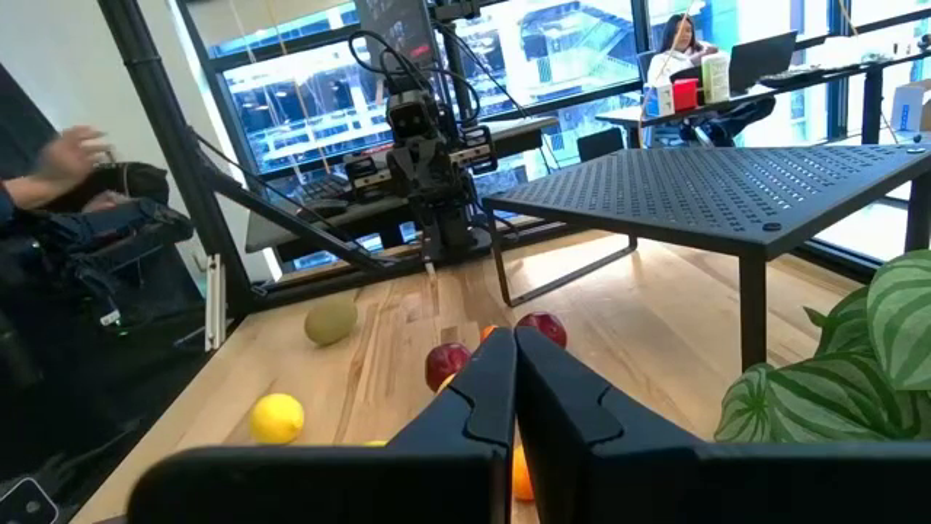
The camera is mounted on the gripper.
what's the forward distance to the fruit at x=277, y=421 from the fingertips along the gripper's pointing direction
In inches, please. Approximately 9 inches.
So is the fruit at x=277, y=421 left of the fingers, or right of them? The fruit at x=277, y=421? left.
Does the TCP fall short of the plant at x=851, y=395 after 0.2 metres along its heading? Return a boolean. False
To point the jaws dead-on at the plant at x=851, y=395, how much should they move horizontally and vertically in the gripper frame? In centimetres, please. Shift 15 centimetres to the right and 7 centimetres down.
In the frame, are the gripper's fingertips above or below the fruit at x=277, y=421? In the frame, the gripper's fingertips are above the fruit at x=277, y=421.
